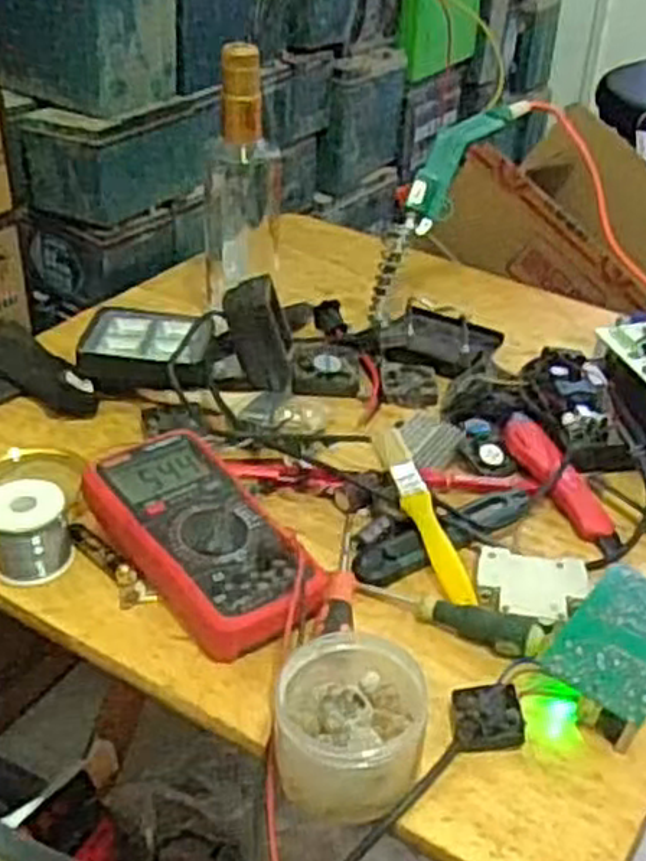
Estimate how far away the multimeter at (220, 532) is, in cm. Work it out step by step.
Endpoints: (124, 448), (283, 634)
Real size: about 16.6 cm
Apparent size = sqrt((283 - 124)^2 + (634 - 448)^2) = 245 px
Focal length: about 1000 px
Distance from the camera = focal length * real size / apparent size = 1000 * 16.6 / 245 = 67.8 cm
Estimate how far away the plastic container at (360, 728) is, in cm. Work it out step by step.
Endpoints: (350, 631), (350, 824)
Real size: about 10.8 cm
Apparent size = 824 - 631 = 193 px
Distance from the camera = focal length * real size / apparent size = 1000 * 10.8 / 193 = 56.0 cm
